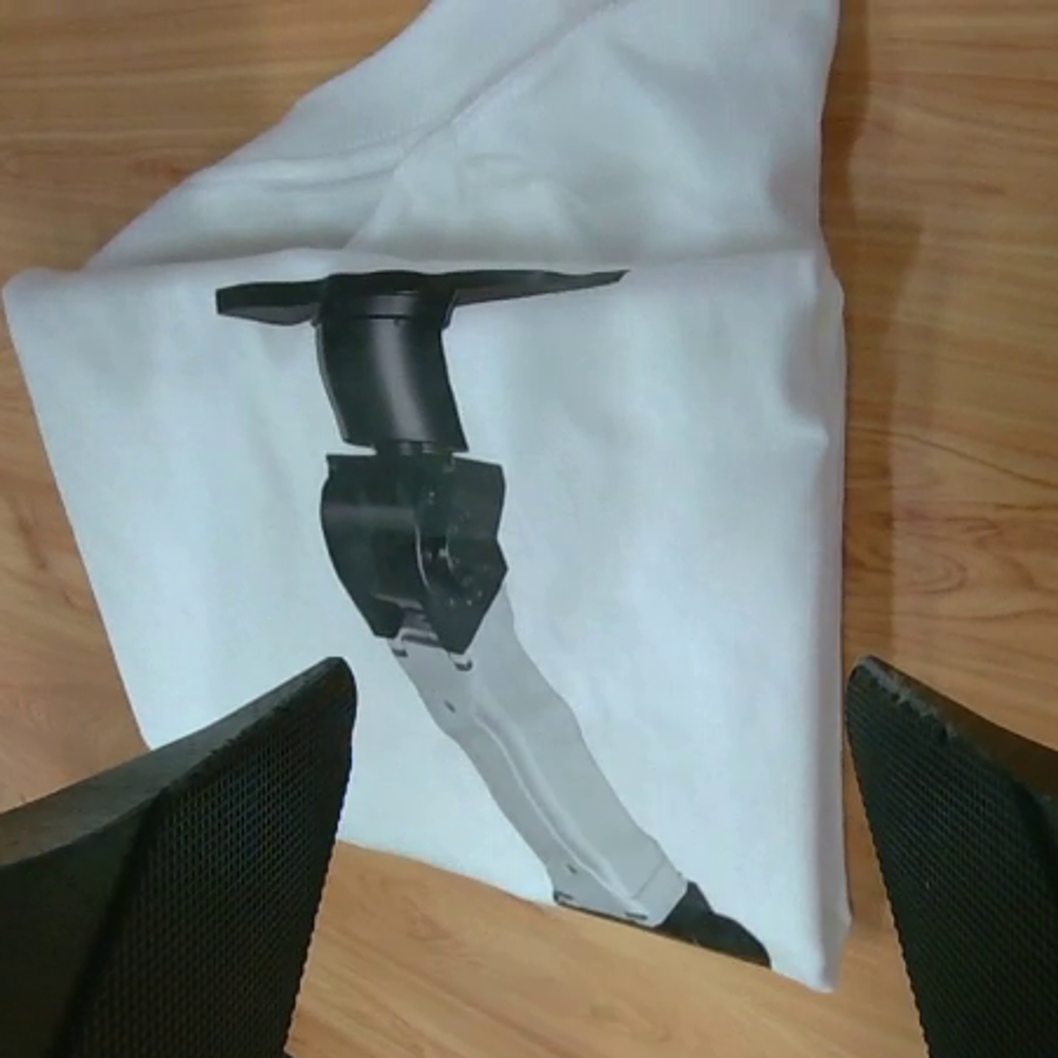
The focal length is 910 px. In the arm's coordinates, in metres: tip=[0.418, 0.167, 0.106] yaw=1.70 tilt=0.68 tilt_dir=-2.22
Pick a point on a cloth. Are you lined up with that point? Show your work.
Cloth: pixel (658, 411)
Going straight down, the gripper lands at: (740, 561)
Gap right in the picture ≈ -0.018 m
Gap up in the picture ≈ 0.032 m
Picture right, in the arm's axes = (cos(yaw), sin(yaw)) = (cos(1.70), sin(1.70)) = (-0.129, 0.992)
Picture up, in the arm's axes = (-sin(yaw), cos(yaw)) = (-0.992, -0.129)
Move = gap right · picture right + gap up · picture up = -0.018 · (-0.129, 0.992) + 0.032 · (-0.992, -0.129) = (-0.029, -0.022) m
Target = tip + move = (0.418, 0.167) + (-0.029, -0.022) = (0.389, 0.145) m
Length of the move = √((-0.029)² + (-0.022)²) = 0.036 m
Lined up (within 0.02 m)? 0.036 ≥ 0.02, so no
